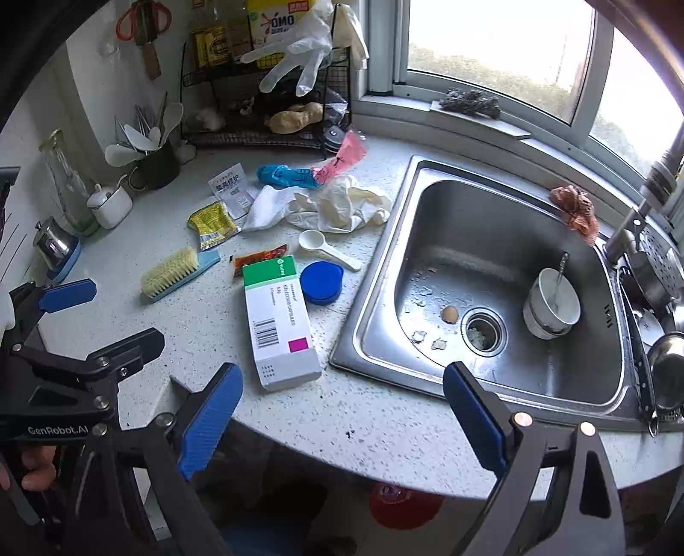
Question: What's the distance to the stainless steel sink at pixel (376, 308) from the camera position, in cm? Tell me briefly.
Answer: The camera is separated from the stainless steel sink at pixel (376, 308) by 26.7 cm.

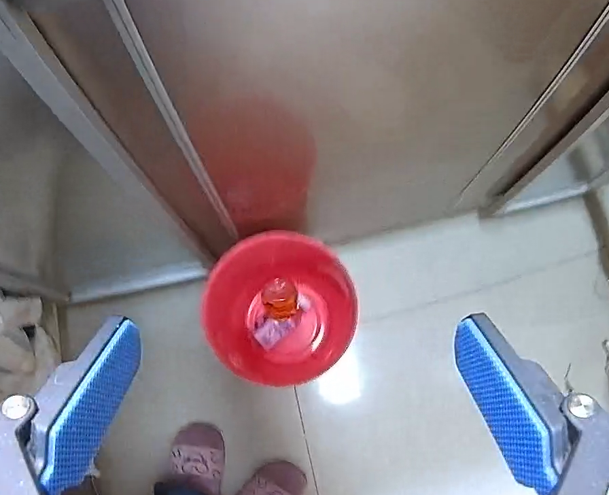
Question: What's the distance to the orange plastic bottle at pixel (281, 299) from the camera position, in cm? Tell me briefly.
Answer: The camera is separated from the orange plastic bottle at pixel (281, 299) by 70.0 cm.

